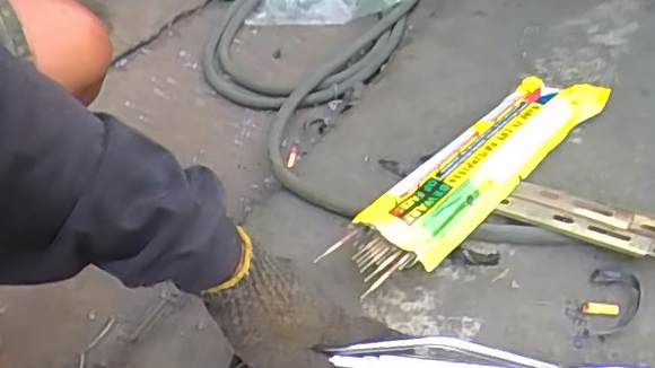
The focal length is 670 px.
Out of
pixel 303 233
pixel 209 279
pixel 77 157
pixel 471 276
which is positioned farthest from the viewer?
pixel 303 233

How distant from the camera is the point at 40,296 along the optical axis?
26.24 inches

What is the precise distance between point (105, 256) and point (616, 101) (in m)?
0.555

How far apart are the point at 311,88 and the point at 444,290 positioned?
38.4cm

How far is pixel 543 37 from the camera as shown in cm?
82.8

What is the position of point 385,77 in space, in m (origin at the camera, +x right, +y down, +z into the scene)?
(0.071, -0.130, 0.820)

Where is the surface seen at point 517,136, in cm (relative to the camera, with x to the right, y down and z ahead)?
(18.2, -4.6, 64.6)

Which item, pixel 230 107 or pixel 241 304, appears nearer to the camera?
pixel 241 304

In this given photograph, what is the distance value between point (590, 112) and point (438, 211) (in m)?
0.240

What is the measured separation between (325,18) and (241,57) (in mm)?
139

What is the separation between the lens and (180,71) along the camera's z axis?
2.998 ft

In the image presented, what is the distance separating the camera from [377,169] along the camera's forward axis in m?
0.672

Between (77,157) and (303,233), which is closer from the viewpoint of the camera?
(77,157)

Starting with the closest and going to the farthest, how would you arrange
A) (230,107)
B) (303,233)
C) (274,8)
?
1. (303,233)
2. (230,107)
3. (274,8)

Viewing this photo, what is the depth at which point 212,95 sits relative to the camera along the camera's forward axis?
896 millimetres

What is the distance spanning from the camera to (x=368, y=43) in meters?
0.917

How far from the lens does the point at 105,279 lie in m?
0.667

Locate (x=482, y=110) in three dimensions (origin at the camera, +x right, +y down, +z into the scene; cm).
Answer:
(16.5, -7.9, 71.6)

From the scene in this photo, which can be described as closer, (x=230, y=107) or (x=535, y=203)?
(x=535, y=203)

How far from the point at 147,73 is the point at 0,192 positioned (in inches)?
23.42

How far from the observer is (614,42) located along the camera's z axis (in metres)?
0.809

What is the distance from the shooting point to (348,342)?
47.4 centimetres

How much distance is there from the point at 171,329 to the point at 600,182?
0.418m
